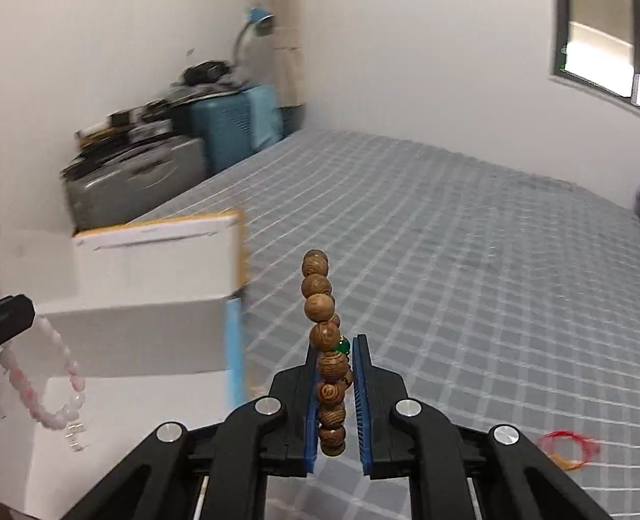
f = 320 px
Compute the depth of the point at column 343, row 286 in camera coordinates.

52.5cm

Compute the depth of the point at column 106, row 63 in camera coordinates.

71.9cm

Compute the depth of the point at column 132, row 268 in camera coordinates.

49.8cm

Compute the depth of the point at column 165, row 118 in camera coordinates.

89.9cm

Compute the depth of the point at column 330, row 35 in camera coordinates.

103.8cm

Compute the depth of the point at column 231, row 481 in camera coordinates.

4.9cm

